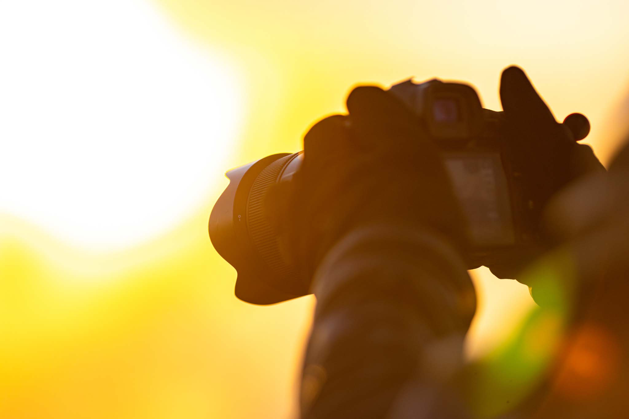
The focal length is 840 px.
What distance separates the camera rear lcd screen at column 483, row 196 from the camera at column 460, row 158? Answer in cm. 2.1 cm
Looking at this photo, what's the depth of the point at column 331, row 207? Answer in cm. 34.0 cm
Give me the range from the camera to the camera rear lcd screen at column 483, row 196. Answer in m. 0.405 m
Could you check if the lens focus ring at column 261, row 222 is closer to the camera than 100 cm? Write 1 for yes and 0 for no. 1
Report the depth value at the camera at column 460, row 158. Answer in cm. 40.4 cm
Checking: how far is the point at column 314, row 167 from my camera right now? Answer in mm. 355 mm
